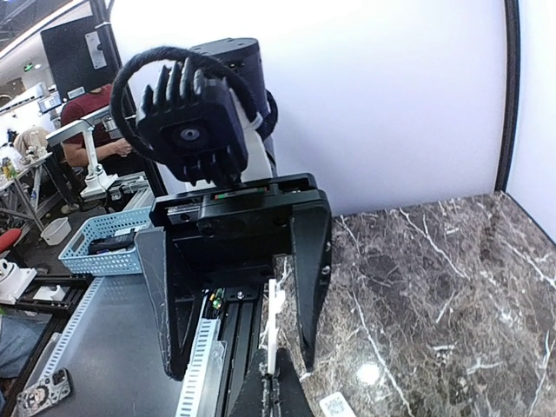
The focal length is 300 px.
Q: From the camera, how far is the spot at (x=273, y=217) (centimeters)?
A: 16.2 centimeters
Q: The spot at (x=273, y=217) is how far from the spot at (x=287, y=207) (centimeters)?
A: 1.0 centimeters
Q: which is nearer, the spot at (x=263, y=175) or the spot at (x=262, y=30)
A: the spot at (x=263, y=175)
Q: Which object, the spot at (x=412, y=125) or the spot at (x=45, y=229), has more distance to the camera?
A: the spot at (x=45, y=229)
